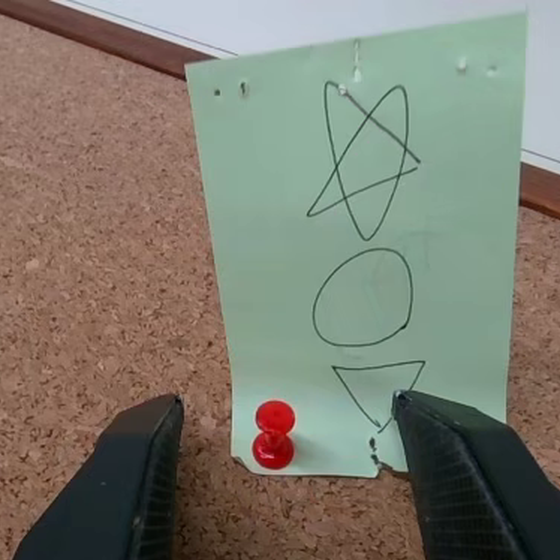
Query: A sideways reach starts at the pale green note and ends at the red pushpin. Which image direction is that, right or left? Return JSON.
Result: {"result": "left"}
Query: Which object has less sideways clearance from the picture's right border, the pale green note or the red pushpin? Return JSON.
Result: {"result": "the pale green note"}
Query: If you swept your eyes up from the bottom edge of the picture, which of the red pushpin or the pale green note would you come to first? Return JSON.
Result: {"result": "the red pushpin"}
Query: If you crop this photo a little at a time from the bottom edge, which of the pale green note or the red pushpin gets cut off first? Return JSON.
Result: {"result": "the red pushpin"}
